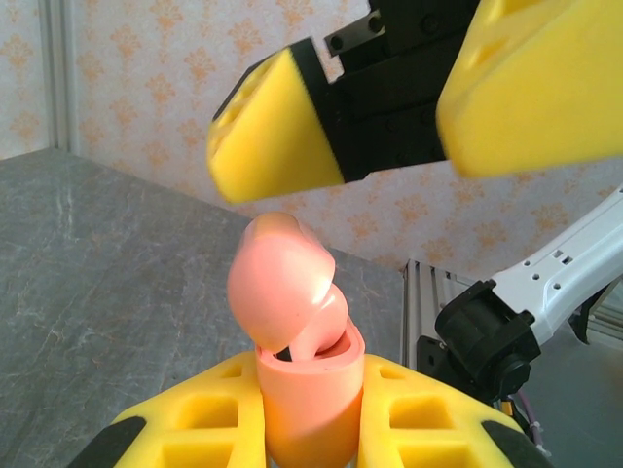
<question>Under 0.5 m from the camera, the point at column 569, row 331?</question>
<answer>Nope</answer>
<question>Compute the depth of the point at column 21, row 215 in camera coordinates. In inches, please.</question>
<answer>The point at column 21, row 215 sits about 20.7 in away.</answer>
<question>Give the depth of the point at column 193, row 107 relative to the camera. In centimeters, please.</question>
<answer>Approximately 68.8 cm.</answer>
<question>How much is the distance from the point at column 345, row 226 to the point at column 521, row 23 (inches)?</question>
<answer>Looks like 25.7 in.</answer>
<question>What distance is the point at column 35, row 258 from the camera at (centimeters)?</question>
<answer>The point at column 35, row 258 sits about 46.3 cm away.</answer>
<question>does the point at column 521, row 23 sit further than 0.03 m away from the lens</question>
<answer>Yep</answer>
